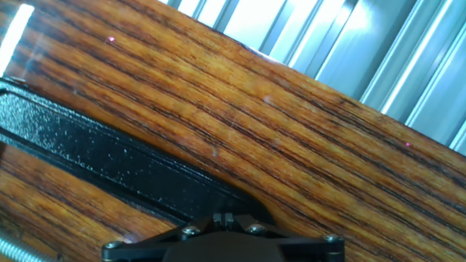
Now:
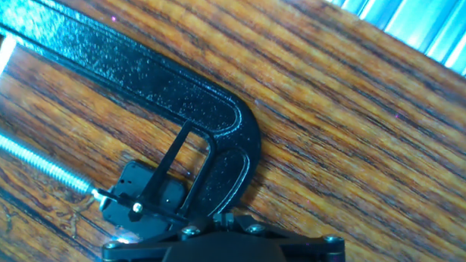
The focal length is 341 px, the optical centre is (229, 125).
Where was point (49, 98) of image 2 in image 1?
[56, 198]
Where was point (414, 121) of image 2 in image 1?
[442, 218]
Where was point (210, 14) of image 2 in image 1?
[222, 111]
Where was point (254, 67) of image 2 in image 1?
[271, 163]
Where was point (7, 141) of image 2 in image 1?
[14, 250]
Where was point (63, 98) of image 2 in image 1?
[70, 198]
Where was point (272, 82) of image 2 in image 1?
[290, 178]
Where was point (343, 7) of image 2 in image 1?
[363, 103]
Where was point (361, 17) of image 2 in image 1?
[382, 112]
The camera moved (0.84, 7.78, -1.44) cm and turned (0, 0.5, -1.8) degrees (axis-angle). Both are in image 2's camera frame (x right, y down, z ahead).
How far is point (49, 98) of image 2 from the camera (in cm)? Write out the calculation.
Match in image 1: (56, 198)
Lens distortion: small
Without the rotation = (56, 198) rotated by (0, -0.5, 1.8) degrees = (50, 193)
Disparity in y = 193 − 98 = 95 px
Pixels from centre = 193 − 125 = 68 px
Depth = (focal length × move down − pixels from centre × move ahead) / disparity = (341 × 7.78 − 68 × (-1.44)) / 95 = (2652.98 − (-97.92)) / 95 = 2750.9 / 95 = 29.0 cm
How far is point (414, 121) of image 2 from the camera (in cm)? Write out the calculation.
Match in image 1: (442, 218)
Lens distortion: small
Without the rotation = (442, 218) rotated by (0, -0.5, 1.8) degrees = (435, 224)
Disparity in y = 224 − 121 = 103 px
Pixels from centre = 224 − 125 = 99 px
Depth = (focal length × move down − pixels from centre × move ahead) / disparity = (341 × 7.78 − 99 × (-1.44)) / 103 = (2652.98 − (-142.56)) / 103 = 2795.54 / 103 = 27.1 cm
